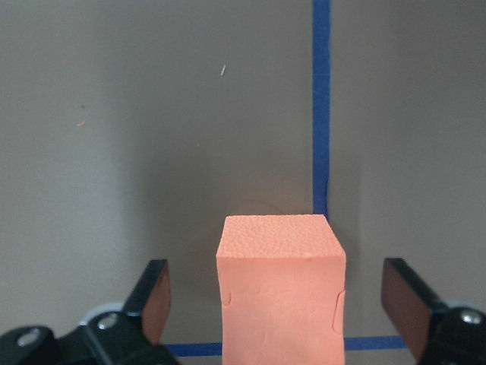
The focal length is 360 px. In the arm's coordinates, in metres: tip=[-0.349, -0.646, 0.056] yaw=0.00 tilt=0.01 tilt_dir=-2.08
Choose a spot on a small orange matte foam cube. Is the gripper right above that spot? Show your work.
Small orange matte foam cube: at (281, 262)
Going straight down, the gripper lands at: (274, 265)
Offset right in the image ≈ 0.003 m
Offset up in the image ≈ 0.001 m
Image right, in the arm's axes = (cos(yaw), sin(yaw)) = (cos(0.00), sin(0.00)) = (1.000, 0.000)
Image up, in the arm's axes = (-sin(yaw), cos(yaw)) = (0.000, 1.000)
Move = offset right · image right + offset up · image up = 0.003 · (1.000, 0.000) + 0.001 · (0.000, 1.000) = (0.003, 0.001) m
Goal = tip + move = (-0.349, -0.646) + (0.003, 0.001) = (-0.346, -0.645) m
Distance to move = √(0.003² + 0.001²) = 0.003 m
Lined up (within 0.02 m)? 0.003 < 0.02, so yes
